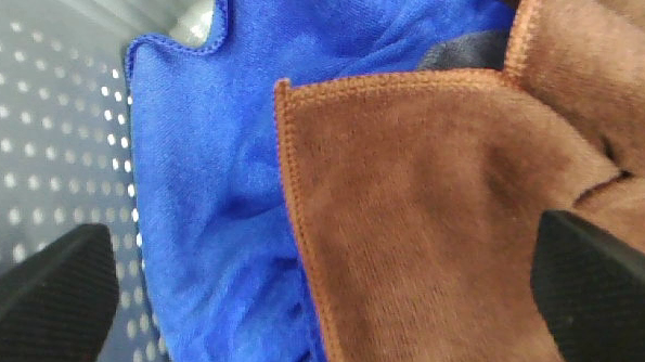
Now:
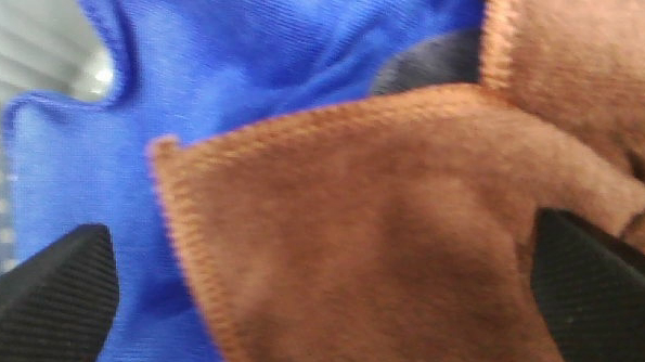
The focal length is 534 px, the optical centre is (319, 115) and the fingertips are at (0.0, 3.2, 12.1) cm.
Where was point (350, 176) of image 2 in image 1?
[400, 125]
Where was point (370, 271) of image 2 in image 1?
[403, 197]
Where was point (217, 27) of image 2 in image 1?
[301, 3]
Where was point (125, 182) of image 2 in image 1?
[211, 115]
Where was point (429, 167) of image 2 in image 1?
[456, 126]
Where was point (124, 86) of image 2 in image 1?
[223, 39]
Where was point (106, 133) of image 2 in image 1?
[200, 75]
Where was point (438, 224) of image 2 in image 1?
[457, 171]
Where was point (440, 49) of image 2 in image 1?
[476, 42]
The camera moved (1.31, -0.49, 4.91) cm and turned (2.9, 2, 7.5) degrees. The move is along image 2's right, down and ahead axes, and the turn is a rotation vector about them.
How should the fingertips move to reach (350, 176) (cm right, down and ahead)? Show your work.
In image 1: (400, 125)
Lens distortion: small
Corrected for the turn = (400, 125) rotated by (-2.9, -2, -7.5) degrees = (384, 142)
Parallax in x = 384 - 350 = 34 px
Pixels from centre = 384 - 319 = 65 px
Depth = (focal length * move right - pixels from centre * move ahead) / parallax = (534 * 1.31 - 65 * 4.91) / 34 = (699.54 - 319.15) / 34 = 380.39 / 34 = 11.2 cm
Right of the camera = (x - centre x) * depth / focal length = (350 - 319) * 11.2 / 534 = 0.7 cm
Down from the camera = (y - centre y) * depth / focal length = (176 - 115) * 11.2 / 534 = 1.3 cm
Offset = (right, down, depth) - fingertips = (0.7, 1.3, 11.2) - (0.0, 3.2, 12.1) = (0.7, -1.9, -0.9) cm
Between the fingers? no
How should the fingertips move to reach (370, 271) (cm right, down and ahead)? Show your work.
In image 1: (403, 197)
Lens distortion: small
Corrected for the turn = (403, 197) rotated by (-2.9, -2, -7.5) degrees = (396, 214)
Parallax in y = 214 - 271 = -57 px
Pixels from centre = 214 - 115 = 99 px
Depth = (focal length * move down - pixels from centre * move ahead) / parallax = (534 * (-0.49) - 99 * 4.91) / (-57) = (-261.66 - 486.09) / (-57) = -747.75 / (-57) = 13.1 cm
Right of the camera = (x - centre x) * depth / focal length = (370 - 319) * 13.1 / 534 = 1.3 cm
Down from the camera = (y - centre y) * depth / focal length = (271 - 115) * 13.1 / 534 = 3.8 cm
Offset = (right, down, depth) - fingertips = (1.3, 3.8, 13.1) - (0.0, 3.2, 12.1) = (1.3, 0.6, 1.0) cm
Between the fingers? maybe
